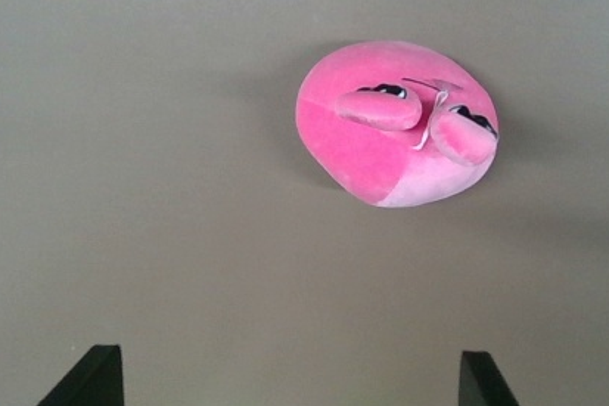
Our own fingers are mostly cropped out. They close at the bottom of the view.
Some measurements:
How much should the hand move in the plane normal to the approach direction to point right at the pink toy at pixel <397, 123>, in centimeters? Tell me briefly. It's 6.0 centimetres to the right and 7.4 centimetres up.
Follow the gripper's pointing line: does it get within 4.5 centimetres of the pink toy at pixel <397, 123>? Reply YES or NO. NO
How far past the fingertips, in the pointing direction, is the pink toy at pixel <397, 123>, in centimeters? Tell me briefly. Around 25.3 centimetres to go.
